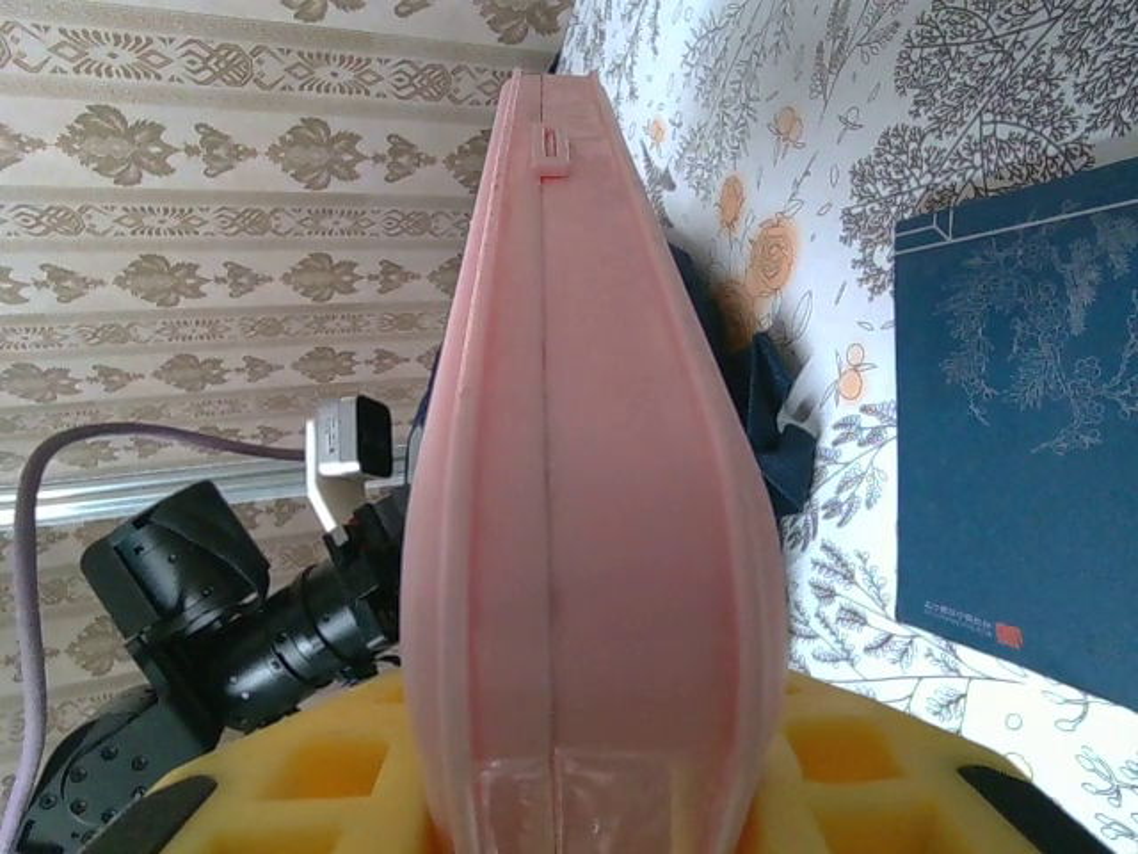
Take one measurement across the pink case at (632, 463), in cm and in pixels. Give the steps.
Real size ≈ 3.1 cm
Edge pixels: (418, 463), (754, 463)
Size in the image = 754 − 418 = 336 px
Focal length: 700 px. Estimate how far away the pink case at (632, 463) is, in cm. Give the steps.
Depth = focal length × real size ÷ size in the image = 700 × 3.1 ÷ 336 = 6.5 cm
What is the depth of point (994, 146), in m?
0.192
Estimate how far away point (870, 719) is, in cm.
7.1
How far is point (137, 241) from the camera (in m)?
0.565
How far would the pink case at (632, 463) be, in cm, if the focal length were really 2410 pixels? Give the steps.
Depth = focal length × real size ÷ size in the image = 2410 × 3.1 ÷ 336 = 22.2 cm
